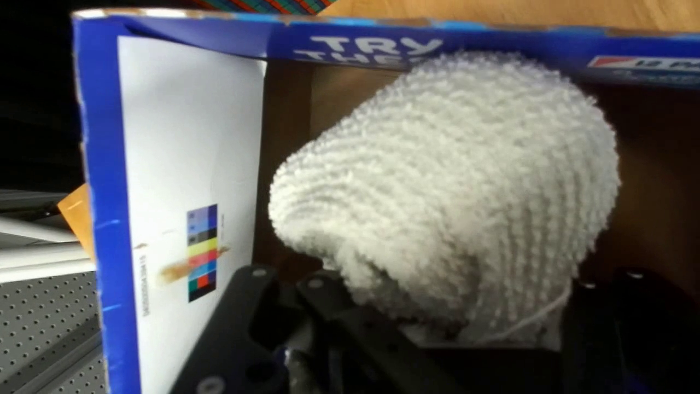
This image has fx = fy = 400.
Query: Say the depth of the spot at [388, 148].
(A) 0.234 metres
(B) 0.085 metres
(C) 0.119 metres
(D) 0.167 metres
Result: (C) 0.119 metres
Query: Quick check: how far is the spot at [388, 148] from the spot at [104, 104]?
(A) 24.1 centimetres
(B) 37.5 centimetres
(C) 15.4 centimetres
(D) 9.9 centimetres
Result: (D) 9.9 centimetres
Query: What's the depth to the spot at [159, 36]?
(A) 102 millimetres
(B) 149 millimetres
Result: (B) 149 millimetres
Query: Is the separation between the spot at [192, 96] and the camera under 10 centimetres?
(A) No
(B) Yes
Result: (A) No
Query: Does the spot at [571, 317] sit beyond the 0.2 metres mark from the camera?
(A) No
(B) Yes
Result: (A) No
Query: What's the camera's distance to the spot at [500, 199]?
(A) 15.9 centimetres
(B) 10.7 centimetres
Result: (B) 10.7 centimetres
